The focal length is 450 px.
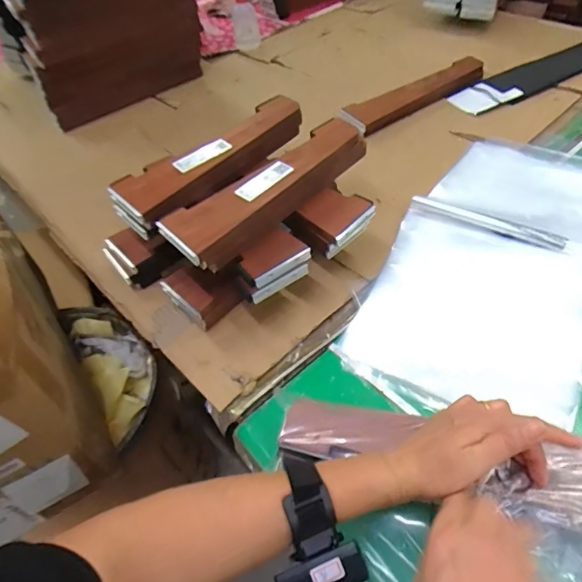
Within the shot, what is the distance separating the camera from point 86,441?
594mm

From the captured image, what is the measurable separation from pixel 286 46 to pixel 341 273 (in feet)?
2.360

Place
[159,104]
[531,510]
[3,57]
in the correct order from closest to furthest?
1. [531,510]
2. [159,104]
3. [3,57]

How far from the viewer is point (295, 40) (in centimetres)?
107.6

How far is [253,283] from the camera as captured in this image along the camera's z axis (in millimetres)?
530

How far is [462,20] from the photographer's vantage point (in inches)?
40.79

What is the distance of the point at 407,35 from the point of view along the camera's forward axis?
1060 mm

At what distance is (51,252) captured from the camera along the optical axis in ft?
4.138

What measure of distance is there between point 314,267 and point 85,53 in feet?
2.015

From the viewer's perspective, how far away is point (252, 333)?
1.912 ft

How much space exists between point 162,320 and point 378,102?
1.845ft

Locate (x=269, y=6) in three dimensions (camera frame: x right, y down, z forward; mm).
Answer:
(-55, -746, 1185)

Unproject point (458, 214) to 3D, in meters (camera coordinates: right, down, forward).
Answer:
(0.247, -0.113, 0.647)

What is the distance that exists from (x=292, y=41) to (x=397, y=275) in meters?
0.758

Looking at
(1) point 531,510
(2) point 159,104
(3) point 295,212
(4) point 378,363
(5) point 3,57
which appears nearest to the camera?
(1) point 531,510

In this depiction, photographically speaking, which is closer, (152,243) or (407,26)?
(152,243)

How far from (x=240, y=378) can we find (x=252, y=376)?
0.014 meters

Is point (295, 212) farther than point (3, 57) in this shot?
No

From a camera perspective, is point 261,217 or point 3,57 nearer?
point 261,217

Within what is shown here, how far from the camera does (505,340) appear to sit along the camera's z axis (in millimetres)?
517

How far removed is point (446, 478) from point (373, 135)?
0.649 meters

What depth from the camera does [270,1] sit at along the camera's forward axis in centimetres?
115.9

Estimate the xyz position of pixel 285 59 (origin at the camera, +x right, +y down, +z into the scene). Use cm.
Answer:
(-1.2, -54.2, 105.5)
